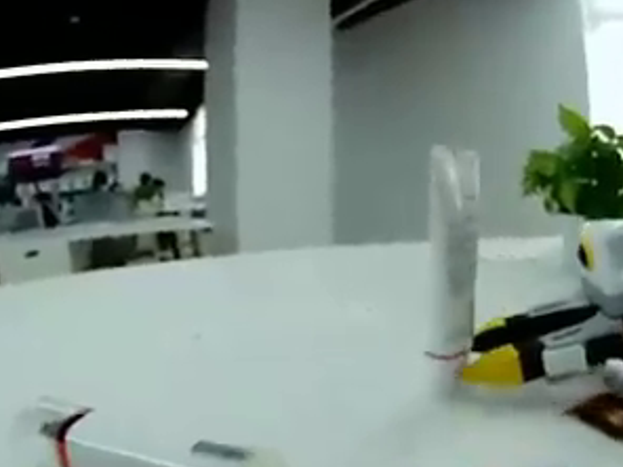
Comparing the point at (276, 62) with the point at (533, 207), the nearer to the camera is the point at (533, 207).
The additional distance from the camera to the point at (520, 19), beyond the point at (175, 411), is 6.9 feet.
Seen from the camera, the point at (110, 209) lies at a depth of 12.1 feet.
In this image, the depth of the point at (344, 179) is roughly 13.7 feet.
